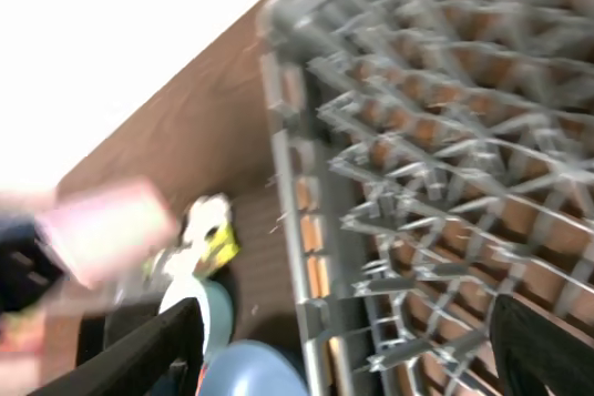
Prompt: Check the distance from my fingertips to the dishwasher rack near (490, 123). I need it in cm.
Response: It measures 26.8 centimetres.

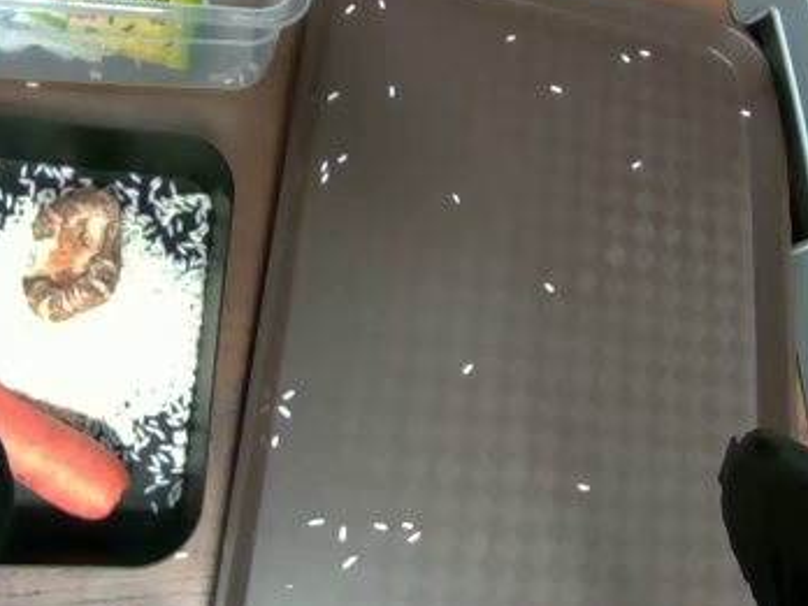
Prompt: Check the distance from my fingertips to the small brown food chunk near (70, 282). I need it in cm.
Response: It measures 27.4 centimetres.

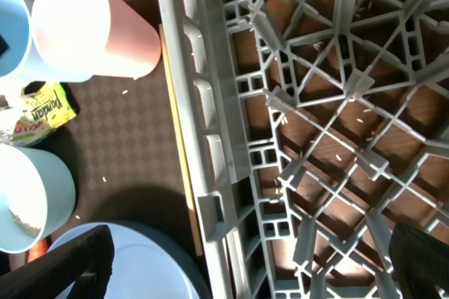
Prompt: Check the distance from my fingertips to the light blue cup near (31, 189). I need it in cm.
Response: It measures 35.6 centimetres.

